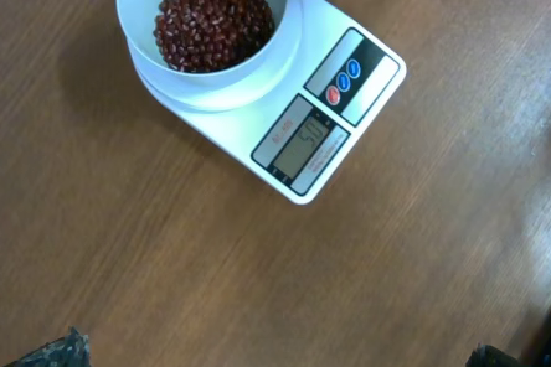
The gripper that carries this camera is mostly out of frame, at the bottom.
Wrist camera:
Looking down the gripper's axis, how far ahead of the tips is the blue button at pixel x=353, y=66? Still 29.0 cm.
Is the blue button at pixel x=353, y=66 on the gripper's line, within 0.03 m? no
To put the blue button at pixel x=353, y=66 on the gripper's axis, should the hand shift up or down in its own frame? Move up.
